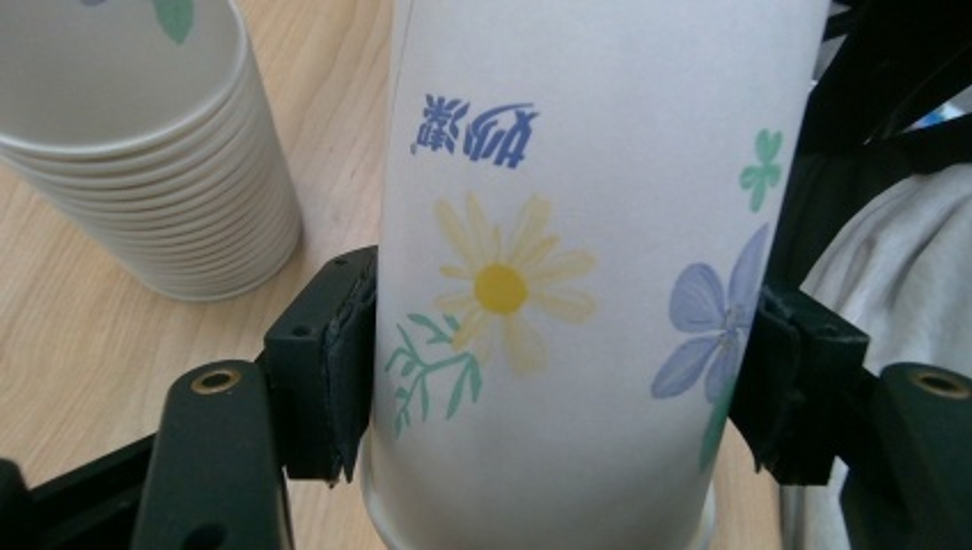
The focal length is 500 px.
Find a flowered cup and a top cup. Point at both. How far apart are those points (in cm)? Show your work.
Flowered cup: pixel (594, 118), depth ≈ 5.5 cm
Top cup: pixel (95, 53), depth ≈ 10.2 cm
Gap in the image plane ≈ 9.7 cm
Depth gap = 10.2 - 5.5 = 4.7 cm
Straight-line distance = √(gap in the image plane² + depth gap²) = √(9.7² + 4.7²) = 10.8 cm
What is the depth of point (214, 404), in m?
0.061
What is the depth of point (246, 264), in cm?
19.1
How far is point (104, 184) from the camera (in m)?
0.129
